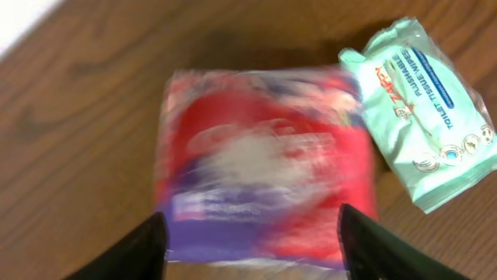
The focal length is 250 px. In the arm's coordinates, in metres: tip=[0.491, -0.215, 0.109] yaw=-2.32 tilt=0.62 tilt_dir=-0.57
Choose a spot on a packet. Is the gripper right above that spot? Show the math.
Packet: pixel (427, 119)
Where the gripper would land: (263, 207)
Gap right in the image ≈ 0.115 m
Gap up in the image ≈ 0.063 m
Image right, in the arm's axes = (cos(yaw), sin(yaw)) = (cos(-2.32), sin(-2.32)) = (-0.681, -0.732)
Image up, in the arm's axes = (-sin(yaw), cos(yaw)) = (0.732, -0.681)
Move = gap right × image right + gap up × image up = 0.115 × (-0.681, -0.732) + 0.063 × (0.732, -0.681) = (-0.032, -0.127) m
New position = tip + move = (0.491, -0.215) + (-0.032, -0.127) = (0.459, -0.342) m
Length of the move = √((-0.032)² + (-0.127)²) = 0.131 m
Lined up (within 0.02 m)? 0.131 ≥ 0.02, so no
